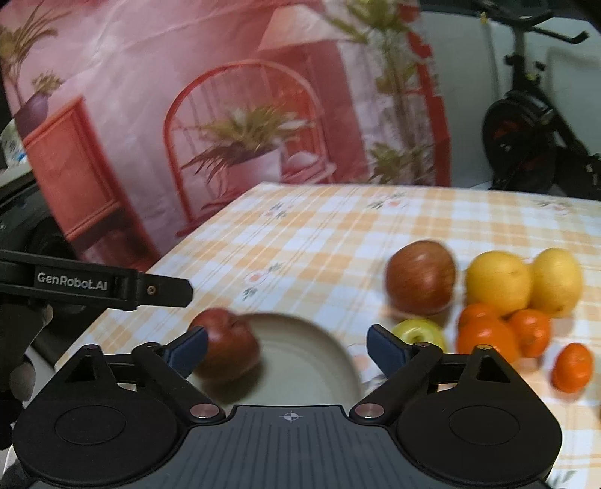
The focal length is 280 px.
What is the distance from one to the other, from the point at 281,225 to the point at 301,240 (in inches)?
2.68

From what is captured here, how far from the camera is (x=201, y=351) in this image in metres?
0.115

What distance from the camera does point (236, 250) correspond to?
41.7 centimetres

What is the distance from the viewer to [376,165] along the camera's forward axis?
793 millimetres

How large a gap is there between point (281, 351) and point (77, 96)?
688 millimetres

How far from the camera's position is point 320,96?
0.642 m

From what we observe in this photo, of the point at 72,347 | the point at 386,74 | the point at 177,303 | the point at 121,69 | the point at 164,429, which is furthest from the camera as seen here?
the point at 386,74

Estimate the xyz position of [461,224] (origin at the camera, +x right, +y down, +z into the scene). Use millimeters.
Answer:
(219, -49, 303)

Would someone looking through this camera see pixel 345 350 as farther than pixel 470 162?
No

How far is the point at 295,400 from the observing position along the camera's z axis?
190 mm

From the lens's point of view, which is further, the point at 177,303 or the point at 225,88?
the point at 225,88

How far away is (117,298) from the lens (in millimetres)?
125

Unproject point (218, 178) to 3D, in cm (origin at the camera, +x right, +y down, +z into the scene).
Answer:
(-17.4, -20.7, 65.6)

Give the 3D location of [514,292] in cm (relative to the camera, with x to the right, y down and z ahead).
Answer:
(16.5, 2.1, 15.4)

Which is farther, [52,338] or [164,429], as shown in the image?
[52,338]

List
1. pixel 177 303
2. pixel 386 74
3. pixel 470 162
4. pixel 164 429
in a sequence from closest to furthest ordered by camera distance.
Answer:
pixel 164 429, pixel 177 303, pixel 386 74, pixel 470 162

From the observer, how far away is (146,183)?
0.591 m

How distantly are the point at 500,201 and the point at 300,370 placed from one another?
1.194ft

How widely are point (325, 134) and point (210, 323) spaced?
65.6 centimetres

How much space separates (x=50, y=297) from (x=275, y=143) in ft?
2.158

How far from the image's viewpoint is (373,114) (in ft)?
2.344

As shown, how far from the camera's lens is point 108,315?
37.8 centimetres

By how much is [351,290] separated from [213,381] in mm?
157
